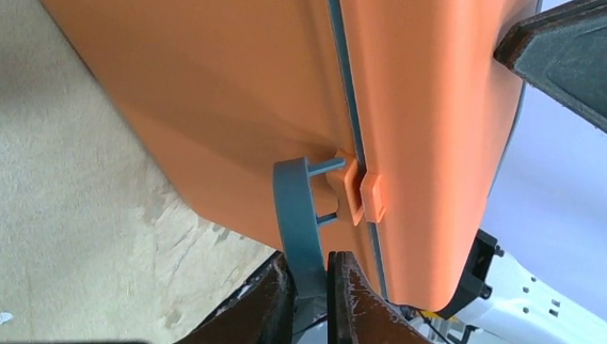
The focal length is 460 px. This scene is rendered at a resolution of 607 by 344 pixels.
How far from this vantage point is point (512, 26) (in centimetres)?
14.4

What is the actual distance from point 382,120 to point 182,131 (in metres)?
0.094

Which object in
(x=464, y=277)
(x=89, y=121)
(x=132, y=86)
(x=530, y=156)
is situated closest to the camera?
(x=132, y=86)

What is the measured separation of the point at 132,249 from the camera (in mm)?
247

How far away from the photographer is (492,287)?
37.5 centimetres

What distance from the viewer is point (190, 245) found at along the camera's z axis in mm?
287

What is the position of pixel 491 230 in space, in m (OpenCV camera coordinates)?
(0.300, 0.093, 0.704)

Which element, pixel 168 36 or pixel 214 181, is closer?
pixel 168 36

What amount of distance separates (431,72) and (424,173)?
3.7 centimetres

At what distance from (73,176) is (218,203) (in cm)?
6.3

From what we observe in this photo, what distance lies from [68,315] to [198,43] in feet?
0.516

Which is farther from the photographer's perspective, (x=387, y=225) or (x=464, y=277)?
(x=464, y=277)

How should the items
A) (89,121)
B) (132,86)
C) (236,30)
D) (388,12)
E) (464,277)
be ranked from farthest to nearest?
(464,277) → (89,121) → (132,86) → (236,30) → (388,12)

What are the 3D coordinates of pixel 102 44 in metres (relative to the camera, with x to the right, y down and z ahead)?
(-0.069, -0.044, 0.166)

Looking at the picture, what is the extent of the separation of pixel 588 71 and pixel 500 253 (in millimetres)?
290

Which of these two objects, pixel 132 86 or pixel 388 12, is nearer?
pixel 388 12

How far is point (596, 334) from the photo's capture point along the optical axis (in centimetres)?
38.1

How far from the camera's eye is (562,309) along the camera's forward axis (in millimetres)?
383

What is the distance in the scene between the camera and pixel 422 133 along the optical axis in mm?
121

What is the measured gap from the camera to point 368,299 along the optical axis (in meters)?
0.101

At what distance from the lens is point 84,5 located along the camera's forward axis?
0.153 meters

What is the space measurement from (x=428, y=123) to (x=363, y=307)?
51 mm

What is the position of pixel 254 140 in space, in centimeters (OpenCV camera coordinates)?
(-1.7, -1.1, 16.2)
